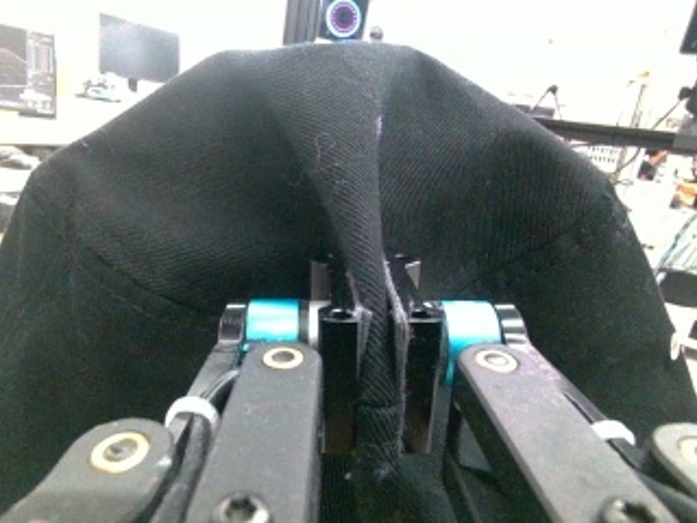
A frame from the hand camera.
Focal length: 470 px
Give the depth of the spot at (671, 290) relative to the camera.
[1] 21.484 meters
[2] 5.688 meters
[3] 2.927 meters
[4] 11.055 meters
3
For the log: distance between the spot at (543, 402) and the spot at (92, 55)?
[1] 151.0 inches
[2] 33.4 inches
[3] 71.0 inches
1
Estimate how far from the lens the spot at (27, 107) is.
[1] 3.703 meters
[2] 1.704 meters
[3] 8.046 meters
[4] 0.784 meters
2
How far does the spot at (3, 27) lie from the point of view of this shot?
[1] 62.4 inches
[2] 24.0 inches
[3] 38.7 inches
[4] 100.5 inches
1
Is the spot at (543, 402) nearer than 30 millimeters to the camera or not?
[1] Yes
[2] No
2
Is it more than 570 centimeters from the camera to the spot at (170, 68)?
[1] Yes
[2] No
2
